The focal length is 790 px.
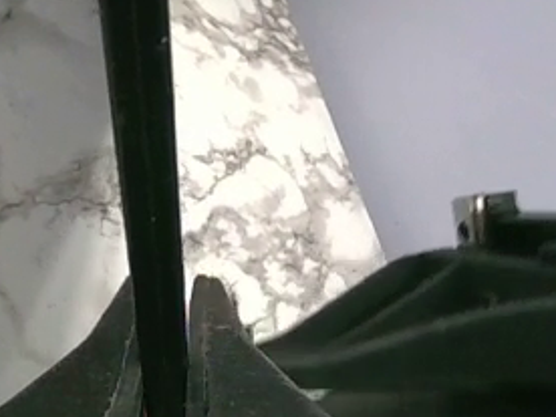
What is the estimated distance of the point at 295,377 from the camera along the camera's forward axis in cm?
20.0

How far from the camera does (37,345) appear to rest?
1.077 ft

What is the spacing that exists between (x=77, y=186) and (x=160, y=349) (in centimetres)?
30.3

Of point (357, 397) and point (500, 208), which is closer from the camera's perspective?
point (357, 397)

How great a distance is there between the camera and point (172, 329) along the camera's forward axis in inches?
3.75

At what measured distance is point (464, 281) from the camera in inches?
8.50

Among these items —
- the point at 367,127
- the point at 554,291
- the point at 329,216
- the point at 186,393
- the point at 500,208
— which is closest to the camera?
the point at 186,393

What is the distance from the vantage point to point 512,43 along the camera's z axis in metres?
0.682

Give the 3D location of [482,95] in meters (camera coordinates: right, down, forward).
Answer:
(0.176, -0.098, 0.697)

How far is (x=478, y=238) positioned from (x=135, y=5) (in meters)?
0.182

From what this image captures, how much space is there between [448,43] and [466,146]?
0.300 ft

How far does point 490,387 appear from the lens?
183 millimetres

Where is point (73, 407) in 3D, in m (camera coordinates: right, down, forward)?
(-0.022, 0.022, 0.084)

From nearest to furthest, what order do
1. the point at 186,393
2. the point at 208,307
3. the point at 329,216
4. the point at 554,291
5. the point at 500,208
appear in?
the point at 186,393, the point at 208,307, the point at 554,291, the point at 500,208, the point at 329,216

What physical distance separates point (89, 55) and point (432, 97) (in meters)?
0.372

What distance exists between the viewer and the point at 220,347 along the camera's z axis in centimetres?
10.6

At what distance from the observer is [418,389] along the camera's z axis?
190mm

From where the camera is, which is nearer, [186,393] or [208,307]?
[186,393]

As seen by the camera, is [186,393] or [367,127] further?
[367,127]

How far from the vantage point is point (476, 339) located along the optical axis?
0.596ft

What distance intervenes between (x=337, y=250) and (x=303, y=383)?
1.434ft

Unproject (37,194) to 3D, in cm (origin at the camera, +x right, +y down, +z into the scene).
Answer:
(-11.2, -0.7, 35.9)

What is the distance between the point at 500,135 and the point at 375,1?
0.538 ft
